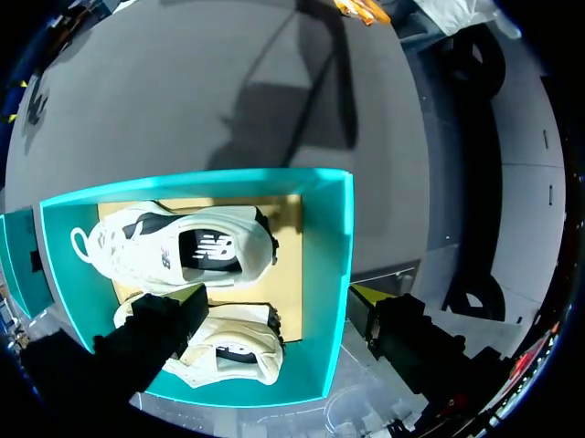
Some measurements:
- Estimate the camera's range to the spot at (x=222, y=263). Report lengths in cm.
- Looks like 21.7 cm.
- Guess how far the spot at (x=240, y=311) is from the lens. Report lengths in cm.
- Roughly 25.8 cm.
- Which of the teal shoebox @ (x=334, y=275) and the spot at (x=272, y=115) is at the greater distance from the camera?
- Probably the spot at (x=272, y=115).
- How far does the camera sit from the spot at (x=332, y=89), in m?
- Its depth is about 0.264 m.
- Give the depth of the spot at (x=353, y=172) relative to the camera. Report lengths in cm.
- Roughly 28.7 cm from the viewpoint.
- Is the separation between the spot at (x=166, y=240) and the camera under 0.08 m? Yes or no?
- no
